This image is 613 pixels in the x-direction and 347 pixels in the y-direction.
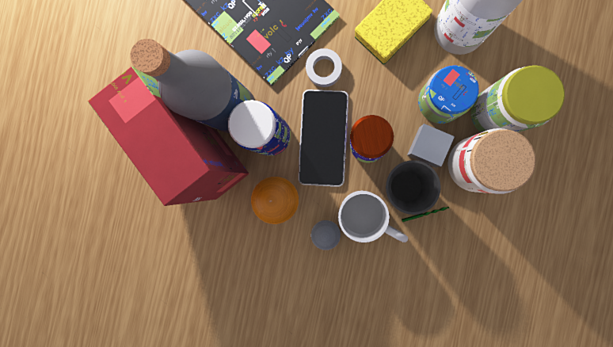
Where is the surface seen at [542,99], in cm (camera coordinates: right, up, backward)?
(27.1, 8.5, -53.1)

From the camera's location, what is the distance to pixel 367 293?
69.3cm

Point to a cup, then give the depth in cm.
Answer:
(413, 187), 68.6 cm

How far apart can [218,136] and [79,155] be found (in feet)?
0.753

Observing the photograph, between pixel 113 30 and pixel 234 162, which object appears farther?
pixel 113 30

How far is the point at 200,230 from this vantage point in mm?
718

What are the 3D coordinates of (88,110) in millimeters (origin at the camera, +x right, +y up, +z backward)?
(-340, 98, -739)

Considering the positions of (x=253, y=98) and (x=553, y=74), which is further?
(x=253, y=98)

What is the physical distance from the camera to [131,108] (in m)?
0.522

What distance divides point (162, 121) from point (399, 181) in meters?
0.347

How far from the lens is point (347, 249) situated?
0.697 metres

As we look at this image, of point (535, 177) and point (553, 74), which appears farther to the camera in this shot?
point (535, 177)

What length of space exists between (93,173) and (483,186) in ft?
1.875

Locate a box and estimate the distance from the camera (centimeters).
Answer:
(166, 142), 51.7 centimeters

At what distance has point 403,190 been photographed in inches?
27.05

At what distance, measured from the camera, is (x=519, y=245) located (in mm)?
674

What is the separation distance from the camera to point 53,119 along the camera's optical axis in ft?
2.440

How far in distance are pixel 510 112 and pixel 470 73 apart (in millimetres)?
83

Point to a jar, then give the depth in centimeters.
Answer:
(519, 101), 53.3 centimeters

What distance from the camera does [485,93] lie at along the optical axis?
0.617 metres
